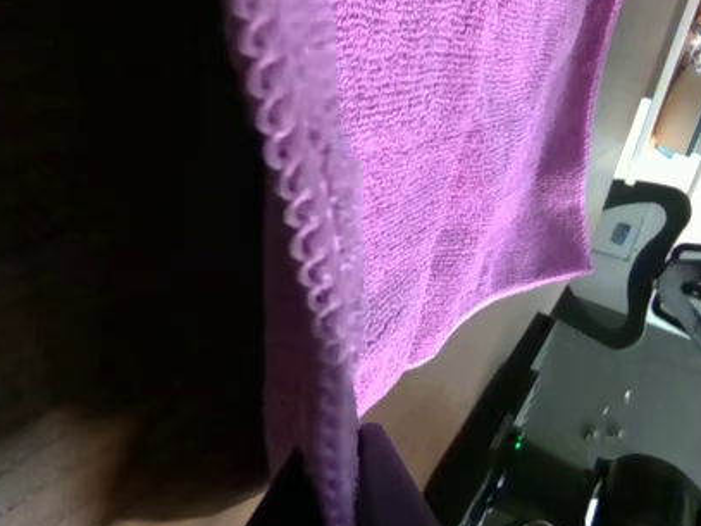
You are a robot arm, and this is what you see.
**I need to know which is nearer the camera, pixel (562, 114) or pixel (147, 345).**
In this photo, of pixel (562, 114) and pixel (147, 345), the one closer to the camera is pixel (147, 345).

**Is pixel (317, 109) further away from the camera than pixel (81, 56)?**
Yep.

**Could you check if pixel (186, 211) is closer to the camera than 200 millimetres?**
Yep.

**Could you check if pixel (159, 450) is closer to the camera than 200 millimetres?**
Yep.

**I'd like to know the distance between pixel (147, 345) and pixel (107, 116). Report lengths in mm.**
From pixel (147, 345) to pixel (107, 116) it is 38 millimetres.

